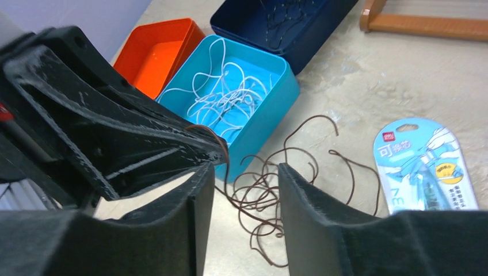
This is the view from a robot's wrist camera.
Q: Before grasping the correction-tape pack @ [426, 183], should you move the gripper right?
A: yes
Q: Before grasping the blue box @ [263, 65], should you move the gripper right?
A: yes
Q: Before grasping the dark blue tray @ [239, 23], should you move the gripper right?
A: no
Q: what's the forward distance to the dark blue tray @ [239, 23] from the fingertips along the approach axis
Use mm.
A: about 394 millimeters
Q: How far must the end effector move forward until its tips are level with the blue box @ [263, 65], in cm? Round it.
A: about 26 centimeters
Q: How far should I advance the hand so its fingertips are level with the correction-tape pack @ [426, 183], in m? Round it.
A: about 0.04 meters
